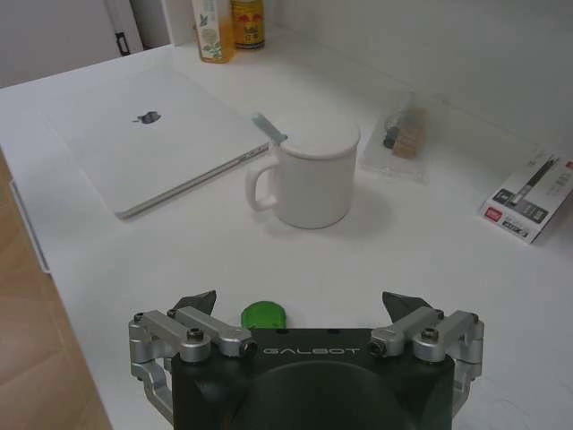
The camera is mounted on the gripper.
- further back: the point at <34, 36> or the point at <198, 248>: point at <34, 36>
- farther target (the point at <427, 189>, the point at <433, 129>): point at <433, 129>
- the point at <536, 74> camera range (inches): 17
